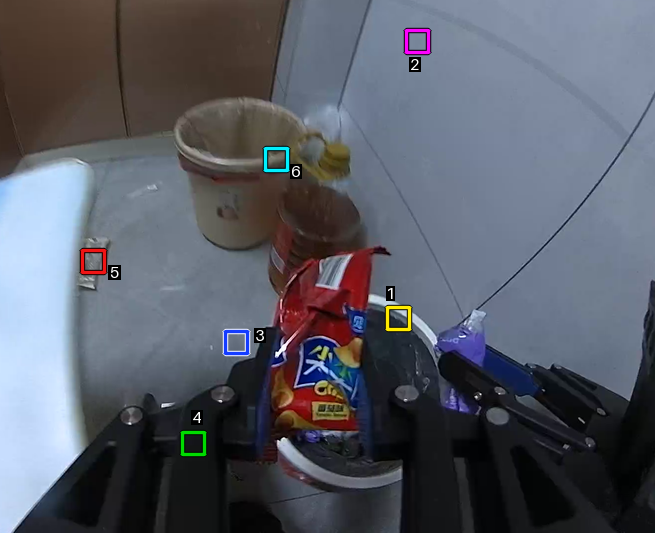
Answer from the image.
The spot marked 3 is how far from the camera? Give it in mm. About 582 mm.
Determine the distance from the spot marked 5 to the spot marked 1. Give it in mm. About 684 mm.
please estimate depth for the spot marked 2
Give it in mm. About 376 mm.
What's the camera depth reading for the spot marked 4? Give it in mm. About 59 mm.
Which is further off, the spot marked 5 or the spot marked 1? The spot marked 5.
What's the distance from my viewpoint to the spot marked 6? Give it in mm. About 504 mm.
